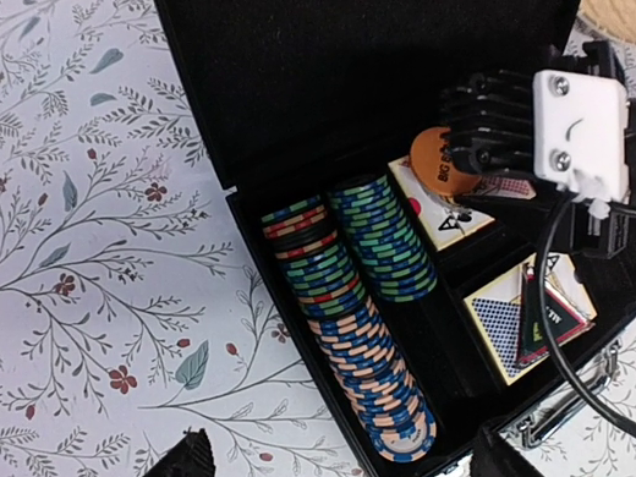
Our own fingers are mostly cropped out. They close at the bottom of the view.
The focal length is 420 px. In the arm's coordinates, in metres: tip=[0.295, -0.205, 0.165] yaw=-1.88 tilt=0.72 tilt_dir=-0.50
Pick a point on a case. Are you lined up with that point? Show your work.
Case: at (316, 64)
Going straight down, the gripper lands at: (301, 393)
Error right in the picture ≈ -0.002 m
Error up in the picture ≈ 0.174 m
Picture right, in the arm's axes = (cos(yaw), sin(yaw)) = (cos(-1.88), sin(-1.88)) = (-0.304, -0.953)
Picture up, in the arm's axes = (-sin(yaw), cos(yaw)) = (0.953, -0.304)
Move = error right × picture right + error up × picture up = -0.002 × (-0.304, -0.953) + 0.174 × (0.953, -0.304) = (0.166, -0.051) m
Goal = tip + move = (0.295, -0.205) + (0.166, -0.051) = (0.461, -0.256) m
Distance to move = √(0.166² + (-0.051)²) = 0.174 m
Lined up (within 0.02 m)? 0.174 ≥ 0.02, so no
